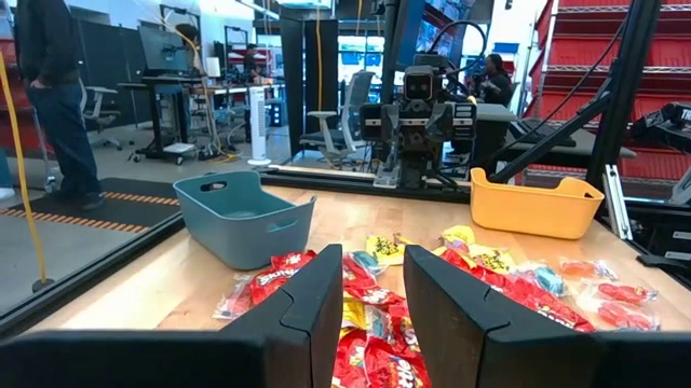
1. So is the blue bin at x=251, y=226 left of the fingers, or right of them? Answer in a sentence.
To center on the blue bin at x=251, y=226, the arm must translate left.
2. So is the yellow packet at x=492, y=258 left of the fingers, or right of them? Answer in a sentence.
To center on the yellow packet at x=492, y=258, the arm must translate right.
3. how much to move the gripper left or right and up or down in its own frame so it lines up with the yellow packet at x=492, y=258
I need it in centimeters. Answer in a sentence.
In the gripper's own frame, pointing the fingers straight at the yellow packet at x=492, y=258 calls for a shift of 18.8 cm right and 18.8 cm down.
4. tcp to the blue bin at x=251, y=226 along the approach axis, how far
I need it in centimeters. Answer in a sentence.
The remaining forward travel before the fingers are even with the blue bin at x=251, y=226 is 28.1 cm.
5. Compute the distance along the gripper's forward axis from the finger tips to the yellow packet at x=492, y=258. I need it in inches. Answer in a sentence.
To be level with the yellow packet at x=492, y=258, the gripper must still advance 12.9 in.
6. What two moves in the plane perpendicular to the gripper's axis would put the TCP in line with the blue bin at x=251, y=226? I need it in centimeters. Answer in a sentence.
Aligning the claw with the blue bin at x=251, y=226 in the gripper's frame takes 12.6 cm left and 11.9 cm down.
